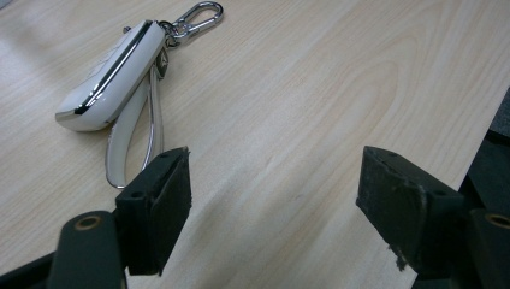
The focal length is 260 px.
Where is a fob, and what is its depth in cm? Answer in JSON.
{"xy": [90, 107], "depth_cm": 11.9}
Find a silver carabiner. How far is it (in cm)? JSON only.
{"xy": [181, 30], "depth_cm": 17.1}
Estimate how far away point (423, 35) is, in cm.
17.6
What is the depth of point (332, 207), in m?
0.123
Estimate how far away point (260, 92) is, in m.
0.153
